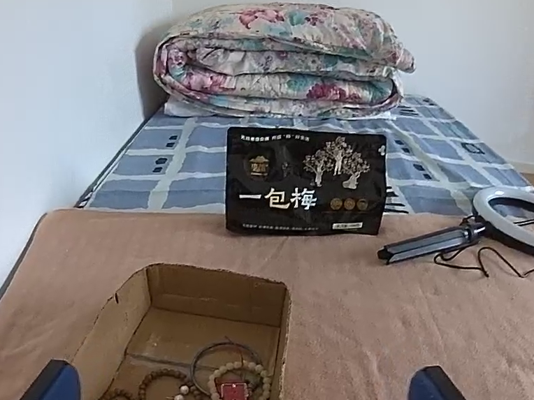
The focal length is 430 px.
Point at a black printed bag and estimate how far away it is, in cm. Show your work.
Location: (305, 190)
Endpoints: (224, 179), (387, 184)
Apparent size = sqrt((387 - 224)^2 + (184 - 179)^2) = 163 px
Real size: about 24.1 cm
Distance = focal length * real size / apparent size = 430 * 24.1 / 163 = 63.6 cm
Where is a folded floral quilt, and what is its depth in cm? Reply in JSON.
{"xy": [281, 60], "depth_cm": 112.7}
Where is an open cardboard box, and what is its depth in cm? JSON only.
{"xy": [127, 318], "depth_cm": 44.4}
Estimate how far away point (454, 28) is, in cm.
143.2
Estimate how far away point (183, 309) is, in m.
0.49
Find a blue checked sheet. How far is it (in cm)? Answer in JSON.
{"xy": [169, 158], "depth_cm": 95.4}
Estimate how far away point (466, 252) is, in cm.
60.1
